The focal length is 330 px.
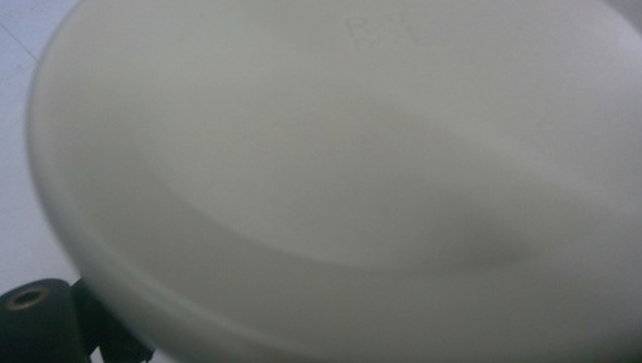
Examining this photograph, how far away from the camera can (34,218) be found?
0.527ft

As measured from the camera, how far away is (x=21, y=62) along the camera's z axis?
0.759 feet

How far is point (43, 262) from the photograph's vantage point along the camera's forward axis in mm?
142

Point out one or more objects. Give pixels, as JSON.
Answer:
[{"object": "bowl", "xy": [356, 167]}]

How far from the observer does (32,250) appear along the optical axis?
14.8 cm

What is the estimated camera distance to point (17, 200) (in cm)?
16.7
